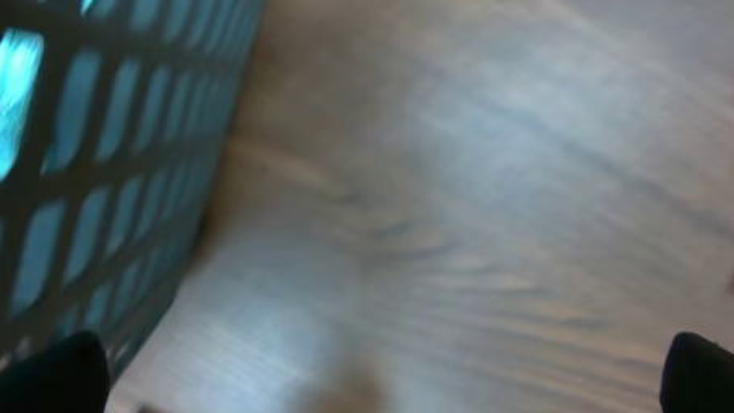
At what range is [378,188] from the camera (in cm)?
33.0

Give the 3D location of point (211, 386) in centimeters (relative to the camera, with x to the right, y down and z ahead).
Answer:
(-10.3, 11.9, 35.9)

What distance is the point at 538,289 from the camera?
1.102 feet

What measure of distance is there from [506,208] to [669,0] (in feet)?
0.517

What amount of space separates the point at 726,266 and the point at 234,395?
12.95 inches

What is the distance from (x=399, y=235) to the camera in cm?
33.4

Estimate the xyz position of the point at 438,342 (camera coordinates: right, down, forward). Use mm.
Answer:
(46, 88, 345)

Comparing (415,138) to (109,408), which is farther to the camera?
(109,408)

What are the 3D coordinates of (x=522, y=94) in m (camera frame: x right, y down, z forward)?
(0.095, -0.068, 0.316)

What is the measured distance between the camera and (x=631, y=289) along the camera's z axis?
333 millimetres

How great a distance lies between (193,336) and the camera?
1.158ft

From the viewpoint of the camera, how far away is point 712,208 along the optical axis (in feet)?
1.056

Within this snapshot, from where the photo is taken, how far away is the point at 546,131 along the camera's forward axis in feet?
1.046

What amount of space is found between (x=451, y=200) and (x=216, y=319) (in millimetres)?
171

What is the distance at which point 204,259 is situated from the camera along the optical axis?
344mm

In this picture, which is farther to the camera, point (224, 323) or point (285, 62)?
point (224, 323)

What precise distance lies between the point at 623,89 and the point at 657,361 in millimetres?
266

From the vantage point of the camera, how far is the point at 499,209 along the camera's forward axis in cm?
32.8

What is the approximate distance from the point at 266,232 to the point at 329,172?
0.056 m

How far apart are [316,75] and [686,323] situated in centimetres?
28.2

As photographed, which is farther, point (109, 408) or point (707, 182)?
point (109, 408)
